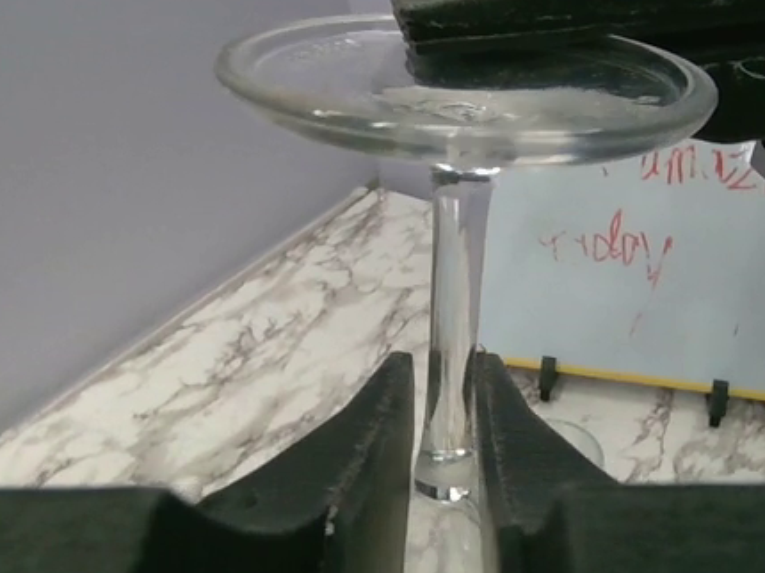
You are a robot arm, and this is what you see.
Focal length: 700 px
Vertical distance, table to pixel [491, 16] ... 43.9 centimeters
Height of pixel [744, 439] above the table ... 0.0 centimeters
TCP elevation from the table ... 36.9 centimeters
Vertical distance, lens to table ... 47.2 centimeters
